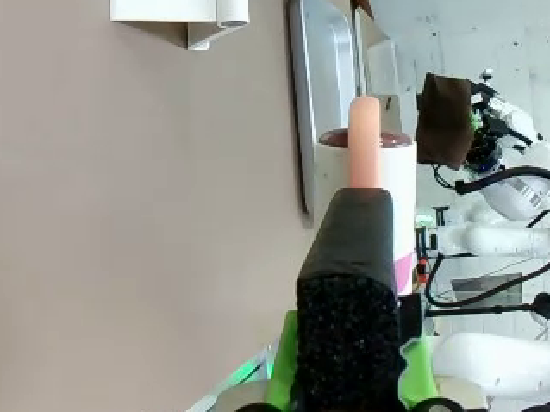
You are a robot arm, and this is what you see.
Q1. Estimate the distance from the camera to the spot at pixel (466, 130). In millimeters, please. Use a full sentence.
A1. As far as I can tell, the spot at pixel (466, 130) is 1027 mm from the camera.

Q2. how far away is the spot at pixel (504, 292) from the camera in this shot
In millimeters, please. Use a full sentence.
A2. The depth of the spot at pixel (504, 292) is 2715 mm.

Q3. Guess how far the spot at pixel (140, 261) is from the lens. In millimeters, please. Use a full sentence.
A3. Relative to the camera, the spot at pixel (140, 261) sits at a depth of 489 mm.

Q4. Distance of the spot at pixel (47, 250) relative to the spot at pixel (466, 130)? In millimeters, please. Use a full sentence.
A4. The spot at pixel (466, 130) and the spot at pixel (47, 250) sit about 812 mm from each other.

